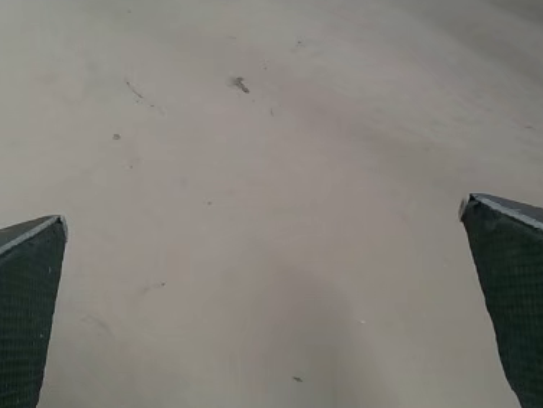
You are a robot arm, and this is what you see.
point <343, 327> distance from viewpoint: 14cm.
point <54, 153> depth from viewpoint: 15cm.
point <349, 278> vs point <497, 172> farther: Point <497, 172>.
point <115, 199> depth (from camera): 15cm.
